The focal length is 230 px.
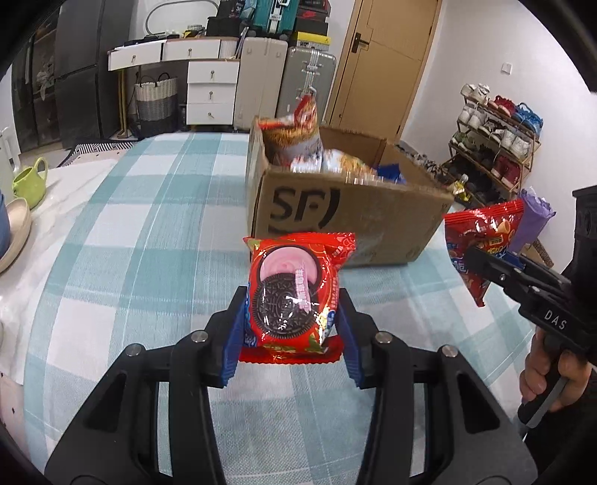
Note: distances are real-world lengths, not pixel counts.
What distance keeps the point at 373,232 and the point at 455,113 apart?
2.96 m

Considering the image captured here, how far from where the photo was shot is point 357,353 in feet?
0.24

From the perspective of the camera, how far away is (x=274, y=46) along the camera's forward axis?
130.3 centimetres

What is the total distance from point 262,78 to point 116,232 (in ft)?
5.74

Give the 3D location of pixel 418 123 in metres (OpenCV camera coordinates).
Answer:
(1.804, -1.617, 2.642)

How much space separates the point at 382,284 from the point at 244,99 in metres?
1.84

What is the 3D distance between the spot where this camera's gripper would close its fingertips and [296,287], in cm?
2.2

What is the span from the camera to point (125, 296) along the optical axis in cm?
19.9

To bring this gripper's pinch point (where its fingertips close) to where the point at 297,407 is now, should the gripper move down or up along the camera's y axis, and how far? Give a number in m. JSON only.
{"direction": "down", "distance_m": 0.118}

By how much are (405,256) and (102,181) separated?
541 millimetres

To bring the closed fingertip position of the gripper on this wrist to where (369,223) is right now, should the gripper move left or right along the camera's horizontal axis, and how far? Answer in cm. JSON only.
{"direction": "right", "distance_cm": 7.8}

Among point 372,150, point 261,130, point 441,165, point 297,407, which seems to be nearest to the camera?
point 297,407

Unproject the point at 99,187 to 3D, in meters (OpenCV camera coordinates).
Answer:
(-0.361, -0.091, 0.308)

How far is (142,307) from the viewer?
0.20 metres

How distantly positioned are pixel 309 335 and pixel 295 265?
3.6 cm

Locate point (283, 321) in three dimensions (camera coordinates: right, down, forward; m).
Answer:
(-0.004, 0.039, 0.102)

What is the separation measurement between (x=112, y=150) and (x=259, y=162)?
2.07m

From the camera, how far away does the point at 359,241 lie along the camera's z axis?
0.24 m

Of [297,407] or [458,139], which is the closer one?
[297,407]

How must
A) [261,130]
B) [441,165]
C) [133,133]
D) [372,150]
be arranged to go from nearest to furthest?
[261,130]
[372,150]
[133,133]
[441,165]

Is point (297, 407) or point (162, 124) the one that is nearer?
point (297, 407)

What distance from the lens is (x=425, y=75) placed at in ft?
7.28

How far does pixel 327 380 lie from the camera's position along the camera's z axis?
7.36 inches

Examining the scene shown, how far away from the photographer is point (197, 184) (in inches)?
14.29

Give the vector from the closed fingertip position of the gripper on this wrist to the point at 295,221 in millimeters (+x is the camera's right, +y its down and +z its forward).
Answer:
(3, -49, 79)

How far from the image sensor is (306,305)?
4.14 inches

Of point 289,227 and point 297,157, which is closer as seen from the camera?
point 289,227
